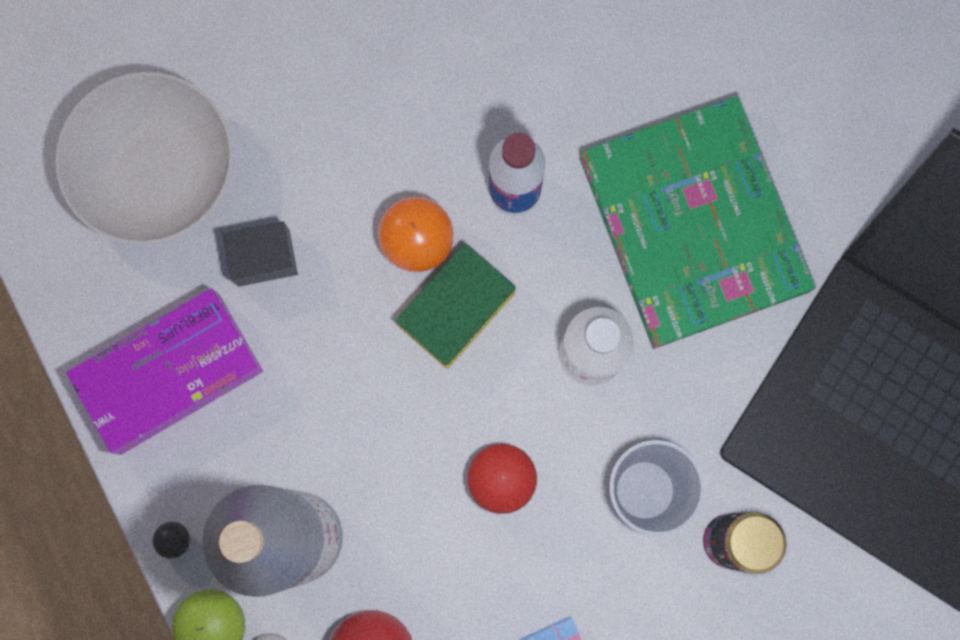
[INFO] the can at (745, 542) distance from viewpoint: 1.17m
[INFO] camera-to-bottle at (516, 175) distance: 1.23m
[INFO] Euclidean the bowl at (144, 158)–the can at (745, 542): 0.69m
